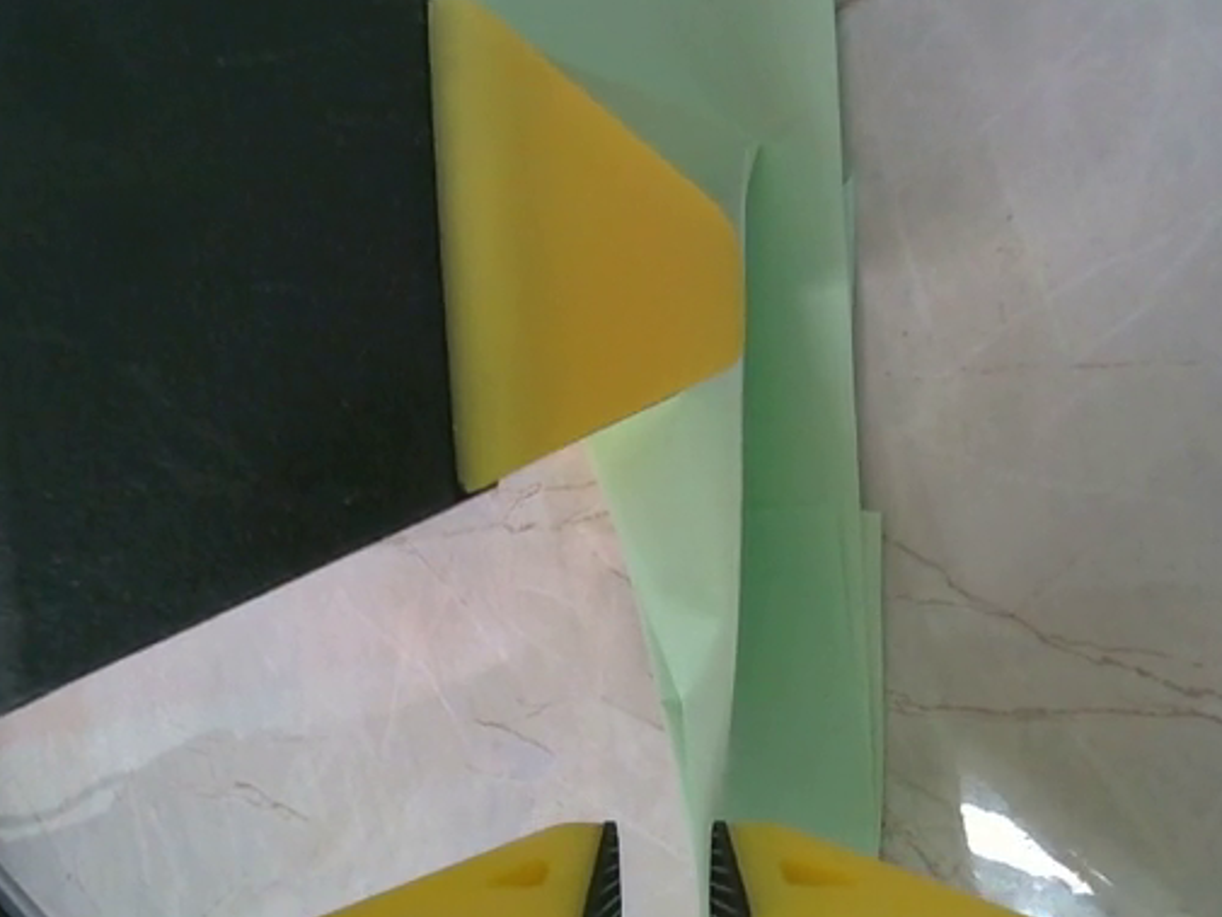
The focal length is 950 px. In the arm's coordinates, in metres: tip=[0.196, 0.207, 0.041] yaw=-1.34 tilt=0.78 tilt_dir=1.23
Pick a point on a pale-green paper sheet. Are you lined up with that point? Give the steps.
Pale-green paper sheet: pixel (727, 482)
Where the gripper would land, going straight down: (835, 777)
Error right in the picture: about -0.016 m
Error up in the picture: about 0.037 m
Picture right, in the arm's axes = (cos(yaw), sin(yaw)) = (cos(-1.34), sin(-1.34)) = (0.229, -0.973)
Picture up, in the arm's axes = (-sin(yaw), cos(yaw)) = (0.973, 0.229)
Move = error right * picture right + error up * picture up = -0.016 * (0.229, -0.973) + 0.037 * (0.973, 0.229) = (0.032, 0.024) m
New position = tip + move = (0.196, 0.207) + (0.032, 0.024) = (0.228, 0.231) m
Distance to move = sqrt(0.032^2 + 0.024^2) = 0.040 m
Lined up (within 0.02 m)? 0.040 >= 0.02, so no
